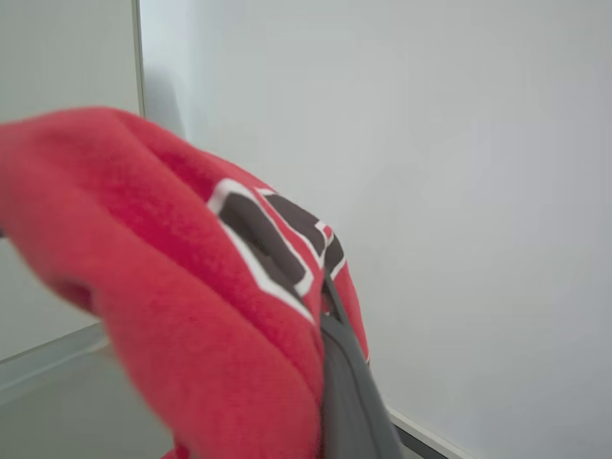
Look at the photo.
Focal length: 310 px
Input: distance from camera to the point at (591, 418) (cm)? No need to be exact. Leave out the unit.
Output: 40
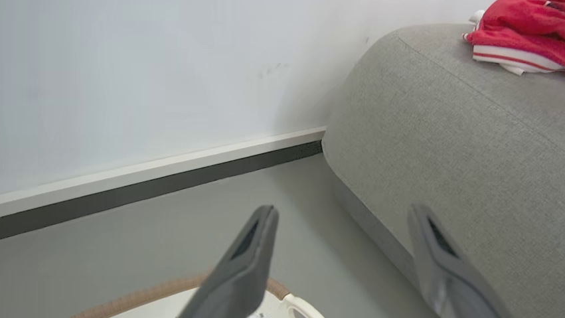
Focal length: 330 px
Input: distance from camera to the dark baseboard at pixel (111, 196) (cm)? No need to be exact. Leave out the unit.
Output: 52
